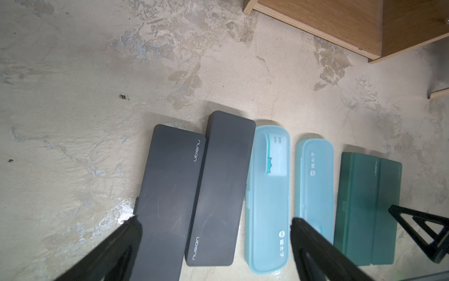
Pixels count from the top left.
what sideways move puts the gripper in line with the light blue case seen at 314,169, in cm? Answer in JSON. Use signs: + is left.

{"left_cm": -16.9}

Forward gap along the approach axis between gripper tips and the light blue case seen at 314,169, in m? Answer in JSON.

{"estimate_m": 0.158}

